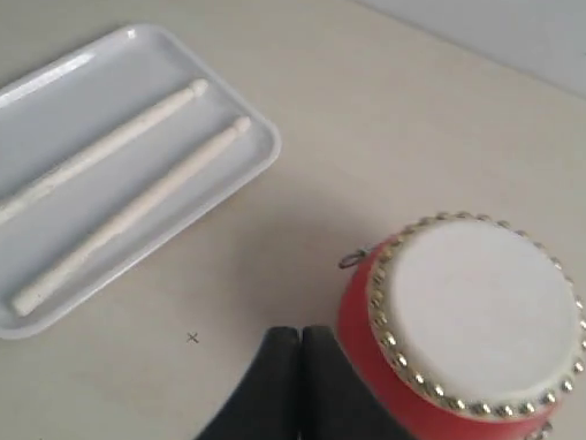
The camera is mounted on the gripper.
Q: camera to the spot at pixel (583,204) distance pls
Round it. Spell it out.
A: Forty-eight centimetres
Q: camera to the spot at pixel (415,131) distance pls
Round it. Spell it out.
A: Fifty centimetres
Q: camera to the spot at pixel (137,215) distance pls
Round it. Spell it out.
A: Forty-two centimetres
Q: camera to the spot at pixel (116,66) distance pls
Round it. Spell it out.
A: Fifty centimetres
